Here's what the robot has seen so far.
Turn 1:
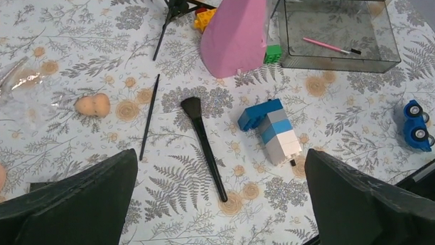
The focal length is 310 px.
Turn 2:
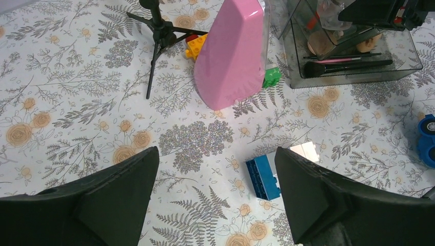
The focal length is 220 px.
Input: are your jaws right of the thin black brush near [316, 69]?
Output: no
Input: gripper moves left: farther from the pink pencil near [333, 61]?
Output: yes
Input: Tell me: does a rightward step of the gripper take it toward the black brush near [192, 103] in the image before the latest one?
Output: no
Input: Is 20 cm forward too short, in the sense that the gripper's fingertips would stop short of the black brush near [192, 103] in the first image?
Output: yes
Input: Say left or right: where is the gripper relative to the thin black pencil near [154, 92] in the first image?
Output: right
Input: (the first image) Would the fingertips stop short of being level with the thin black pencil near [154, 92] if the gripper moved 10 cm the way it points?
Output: yes
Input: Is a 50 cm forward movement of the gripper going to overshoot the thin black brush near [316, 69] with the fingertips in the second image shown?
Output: yes
